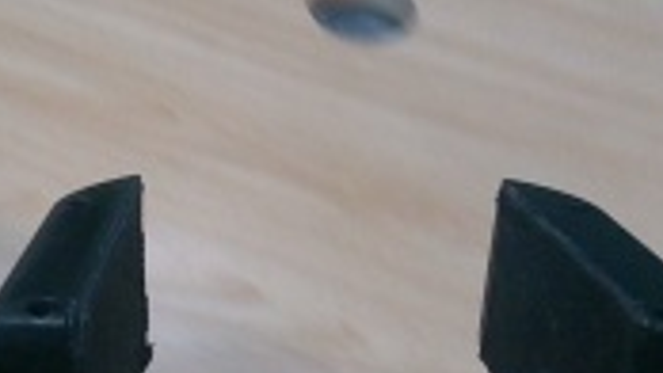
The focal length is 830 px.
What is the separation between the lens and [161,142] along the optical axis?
12.79 inches

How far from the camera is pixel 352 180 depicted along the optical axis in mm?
321

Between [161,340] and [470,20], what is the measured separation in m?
0.21

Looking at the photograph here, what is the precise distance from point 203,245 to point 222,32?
0.390 ft

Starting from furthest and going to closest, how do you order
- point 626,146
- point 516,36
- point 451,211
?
point 516,36 → point 626,146 → point 451,211

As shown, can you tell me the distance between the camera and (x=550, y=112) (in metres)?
0.35

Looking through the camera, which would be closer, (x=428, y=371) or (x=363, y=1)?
(x=428, y=371)

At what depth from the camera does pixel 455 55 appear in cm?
37.5

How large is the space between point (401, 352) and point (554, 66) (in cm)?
16.4

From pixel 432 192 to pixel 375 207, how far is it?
0.077 feet

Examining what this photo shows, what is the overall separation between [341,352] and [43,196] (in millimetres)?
126

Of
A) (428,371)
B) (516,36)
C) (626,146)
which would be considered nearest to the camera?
(428,371)

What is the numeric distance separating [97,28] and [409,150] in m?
0.15

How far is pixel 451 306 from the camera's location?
288 mm

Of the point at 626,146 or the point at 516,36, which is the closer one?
the point at 626,146

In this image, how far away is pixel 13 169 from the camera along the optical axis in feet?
1.01

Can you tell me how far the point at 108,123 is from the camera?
1.081ft

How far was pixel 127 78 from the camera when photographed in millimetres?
348

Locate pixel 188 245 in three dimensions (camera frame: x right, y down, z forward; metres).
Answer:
(-0.052, 0.021, 0.294)

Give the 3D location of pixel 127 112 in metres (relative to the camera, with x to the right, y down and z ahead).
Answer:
(-0.084, -0.031, 0.335)

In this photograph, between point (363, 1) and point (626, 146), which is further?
point (363, 1)

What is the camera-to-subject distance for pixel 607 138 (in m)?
0.35

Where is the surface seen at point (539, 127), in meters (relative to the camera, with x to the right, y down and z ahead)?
(0.083, -0.024, 0.349)
